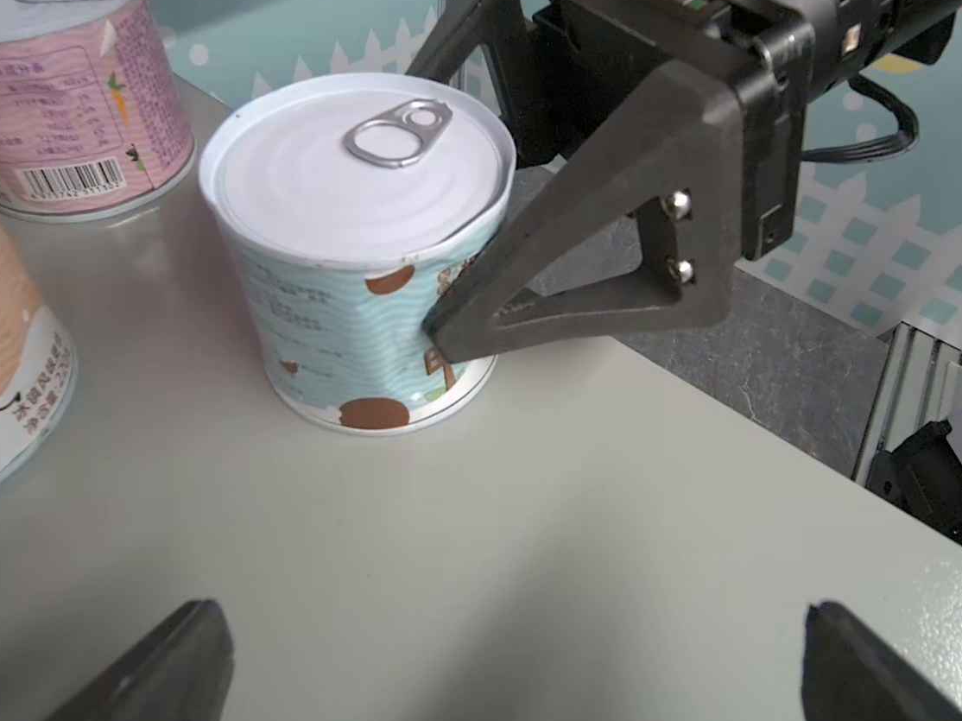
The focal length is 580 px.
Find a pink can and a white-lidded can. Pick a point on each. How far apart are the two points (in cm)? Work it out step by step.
Pink can: at (17, 28), depth: about 17.0 cm
White-lidded can: at (357, 172), depth: about 14.2 cm
Difference across the image: about 11.7 cm
Depth difference = 17.0 - 14.2 = 2.8 cm
Distance = sqrt(difference across the image^2 + depth difference^2) = sqrt(11.7^2 + 2.8^2) = 12.0 cm
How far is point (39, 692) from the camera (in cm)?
11.7
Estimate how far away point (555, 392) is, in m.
0.179
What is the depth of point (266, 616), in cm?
13.0
